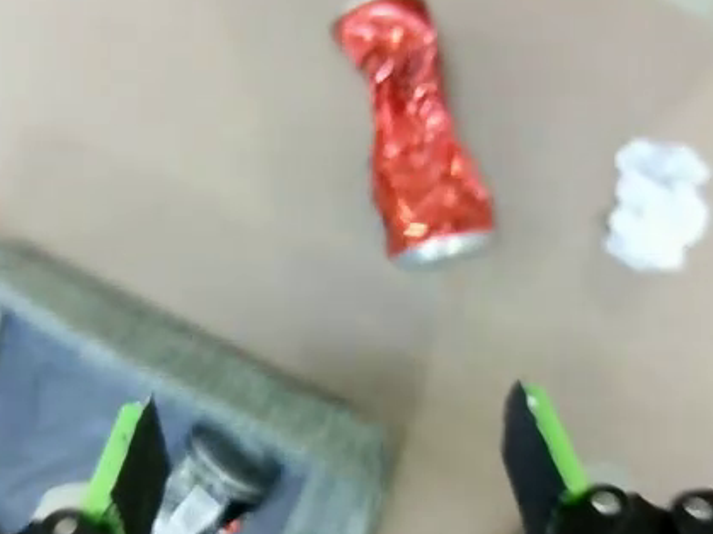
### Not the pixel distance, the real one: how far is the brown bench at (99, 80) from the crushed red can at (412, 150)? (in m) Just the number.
0.205

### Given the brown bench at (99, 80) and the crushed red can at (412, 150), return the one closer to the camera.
crushed red can

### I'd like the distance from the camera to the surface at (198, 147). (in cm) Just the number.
33.9

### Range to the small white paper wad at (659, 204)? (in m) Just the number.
0.282

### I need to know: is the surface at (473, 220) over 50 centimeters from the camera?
no

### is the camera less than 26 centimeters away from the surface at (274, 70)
no

